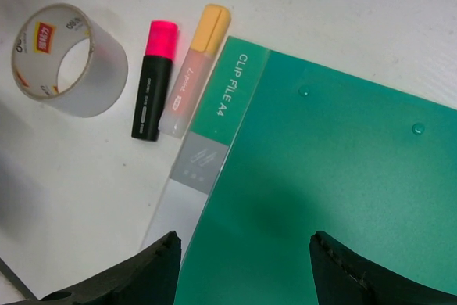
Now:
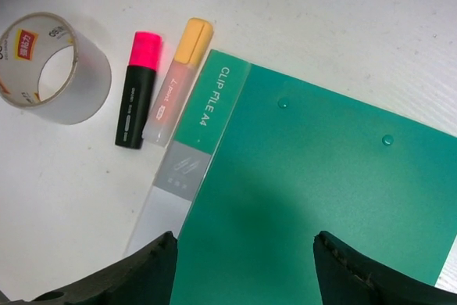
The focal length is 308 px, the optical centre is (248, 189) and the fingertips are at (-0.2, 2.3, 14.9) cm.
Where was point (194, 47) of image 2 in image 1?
[211, 35]
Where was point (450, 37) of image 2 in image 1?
out of view
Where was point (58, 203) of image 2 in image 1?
[76, 196]
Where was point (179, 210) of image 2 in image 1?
[195, 204]
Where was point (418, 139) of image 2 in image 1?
[452, 127]
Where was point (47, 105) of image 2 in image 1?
[64, 97]
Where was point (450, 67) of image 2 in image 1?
out of view
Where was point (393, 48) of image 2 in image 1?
[425, 29]
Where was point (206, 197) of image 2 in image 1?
[222, 191]
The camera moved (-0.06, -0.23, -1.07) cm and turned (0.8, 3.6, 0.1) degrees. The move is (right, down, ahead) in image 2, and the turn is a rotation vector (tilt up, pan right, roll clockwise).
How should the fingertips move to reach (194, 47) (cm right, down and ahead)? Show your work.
Match in image 1: (211, 35)
Lens distortion: small
Without the rotation = (211, 35) rotated by (-0.8, -3.6, -0.1) degrees = (191, 39)
Disparity in y = 39 − 47 = -8 px, too small to triangulate
Estimated depth ≈ 26.6 cm
Right of the camera = (x − centre x) × depth / focal length = (194 − 248) × 26.6 / 308 = -4.7 cm
Down from the camera = (y − centre y) × depth / focal length = (47 − 189) × 26.6 / 308 = -12.3 cm
From the fingertips = (right, down, depth) − fingertips = (-4.7, -12.3, 26.6) − (-0.2, 2.3, 14.9) = (-4.5, -14.6, 11.7) cm
Would the fingertips close on that exact spot? no
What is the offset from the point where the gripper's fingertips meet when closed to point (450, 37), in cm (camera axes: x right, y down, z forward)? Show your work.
Match in image 1: out of view, so can't triangulate
Estimated depth ≈ 24.6 cm
Right of the camera ≈ 16.4 cm
Down from the camera ≈ -12.3 cm
From the fingertips = (right, down, depth) − fingertips = (16.4, -12.3, 24.6) − (-0.2, 2.3, 14.9) = (16.6, -14.6, 9.7) cm
Would the fingertips close on that exact spot? no
